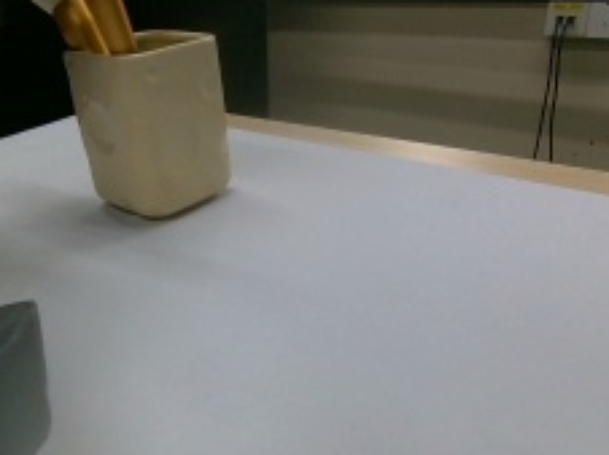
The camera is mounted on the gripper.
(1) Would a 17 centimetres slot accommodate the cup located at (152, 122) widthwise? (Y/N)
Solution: Y
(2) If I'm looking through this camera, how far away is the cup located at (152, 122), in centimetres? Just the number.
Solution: 36.1
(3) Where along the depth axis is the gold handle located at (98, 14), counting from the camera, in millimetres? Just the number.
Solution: 369
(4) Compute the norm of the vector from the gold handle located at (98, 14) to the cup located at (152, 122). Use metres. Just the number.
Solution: 0.080
